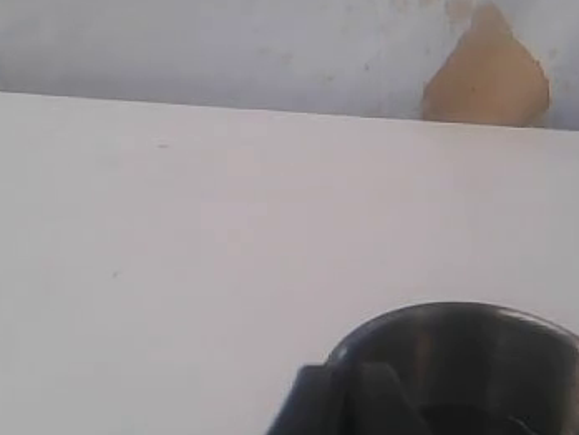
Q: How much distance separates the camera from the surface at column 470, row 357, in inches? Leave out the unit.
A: 10.5
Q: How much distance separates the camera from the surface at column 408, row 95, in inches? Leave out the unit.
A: 29.8
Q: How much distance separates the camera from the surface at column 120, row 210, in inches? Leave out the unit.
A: 22.9
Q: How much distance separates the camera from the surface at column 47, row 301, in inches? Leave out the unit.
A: 18.9
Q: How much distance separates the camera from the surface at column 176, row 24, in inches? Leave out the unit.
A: 30.2
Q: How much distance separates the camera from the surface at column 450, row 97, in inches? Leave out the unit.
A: 29.5
